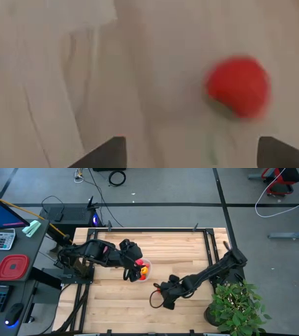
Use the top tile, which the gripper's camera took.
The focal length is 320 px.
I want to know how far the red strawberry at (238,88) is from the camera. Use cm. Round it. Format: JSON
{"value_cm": 18}
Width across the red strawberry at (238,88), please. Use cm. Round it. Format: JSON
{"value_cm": 4}
